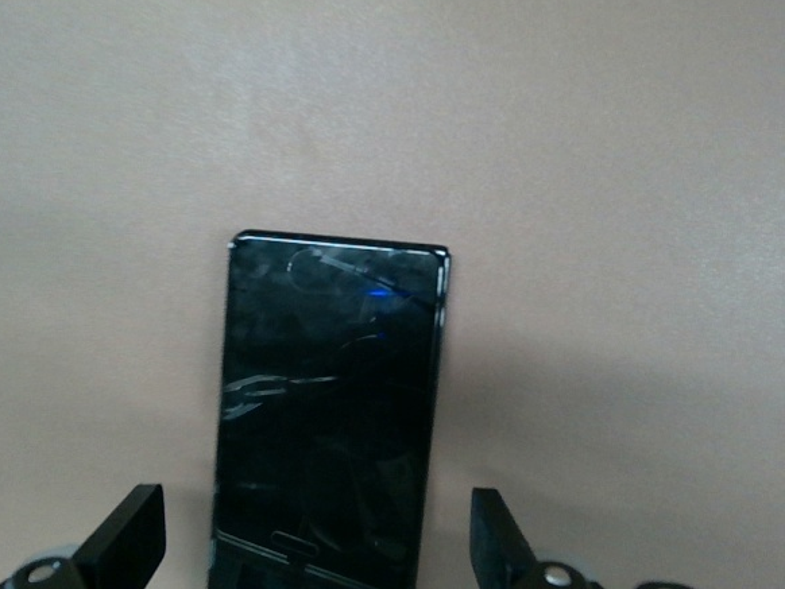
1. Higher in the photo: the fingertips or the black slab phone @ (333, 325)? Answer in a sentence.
In the photo, the black slab phone @ (333, 325) appears higher than the fingertips.
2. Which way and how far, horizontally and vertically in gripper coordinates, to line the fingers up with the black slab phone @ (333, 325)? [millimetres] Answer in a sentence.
The sideways and vertical offset from the gripper's axis to the black slab phone @ (333, 325) is 3 mm to the right and 53 mm up.
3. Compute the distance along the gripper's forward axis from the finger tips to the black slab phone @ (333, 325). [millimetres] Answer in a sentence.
Along where the gripper points, the separation between its tips and the black slab phone @ (333, 325) is 17 mm.
